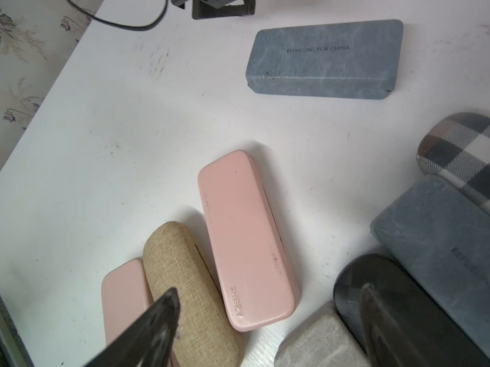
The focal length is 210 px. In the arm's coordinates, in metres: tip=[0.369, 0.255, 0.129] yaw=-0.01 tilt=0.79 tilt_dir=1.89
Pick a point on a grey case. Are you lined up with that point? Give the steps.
Grey case: at (329, 60)
Spot straight below the gripper: (301, 270)
Offset right in the picture ≈ 0.041 m
Offset up in the picture ≈ 0.192 m
Picture right, in the arm's axes = (cos(yaw), sin(yaw)) = (cos(-0.01), sin(-0.01)) = (1.000, -0.010)
Picture up, in the arm's axes = (-sin(yaw), cos(yaw)) = (0.010, 1.000)
Move = offset right × picture right + offset up × picture up = 0.041 × (1.000, -0.010) + 0.192 × (0.010, 1.000) = (0.043, 0.192) m
Goal = tip + move = (0.369, 0.255) + (0.043, 0.192) = (0.412, 0.447) m
Length of the move = √(0.043² + 0.192²) = 0.197 m
Lined up (within 0.02 m)? 0.197 ≥ 0.02, so no
